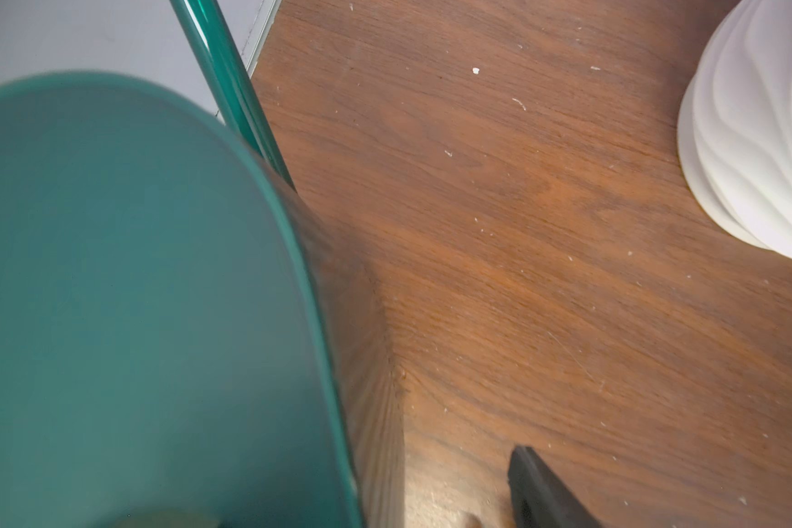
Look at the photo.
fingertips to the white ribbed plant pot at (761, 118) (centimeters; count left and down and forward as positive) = (-20.5, -8.4, 13.5)
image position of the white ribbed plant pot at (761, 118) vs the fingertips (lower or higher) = higher
